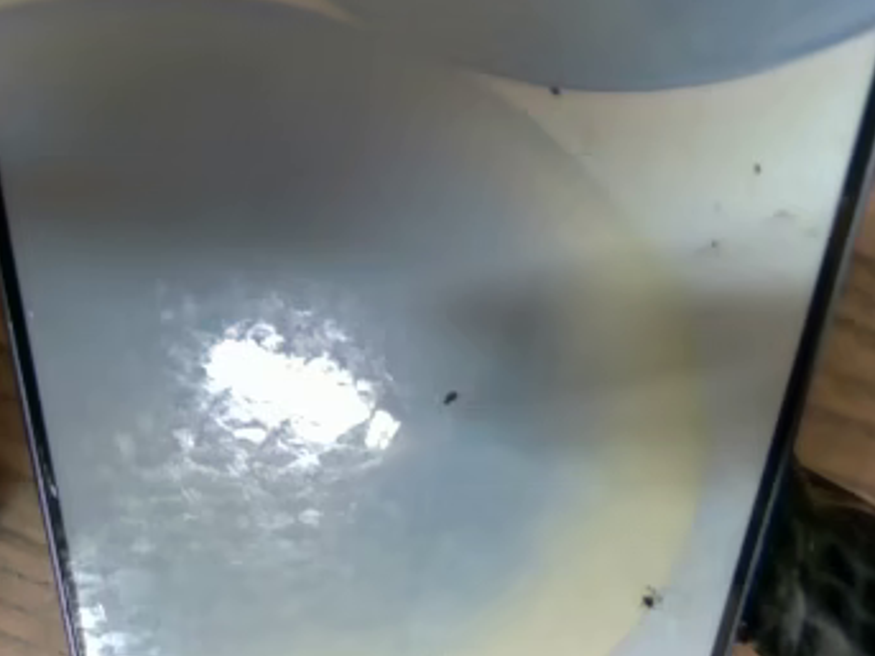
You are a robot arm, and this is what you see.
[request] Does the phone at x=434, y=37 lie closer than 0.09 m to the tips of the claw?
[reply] Yes.
